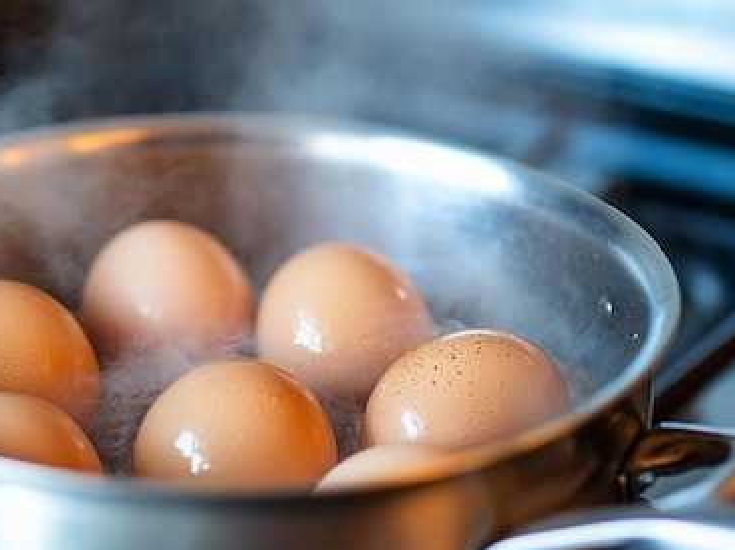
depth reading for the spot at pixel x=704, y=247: 0.82 metres
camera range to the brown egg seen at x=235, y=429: 0.55 metres
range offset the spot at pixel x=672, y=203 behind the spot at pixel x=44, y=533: 0.36 metres
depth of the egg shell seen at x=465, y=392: 0.56 metres
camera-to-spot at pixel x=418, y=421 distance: 0.57 metres
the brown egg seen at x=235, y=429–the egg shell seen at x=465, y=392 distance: 0.06 metres
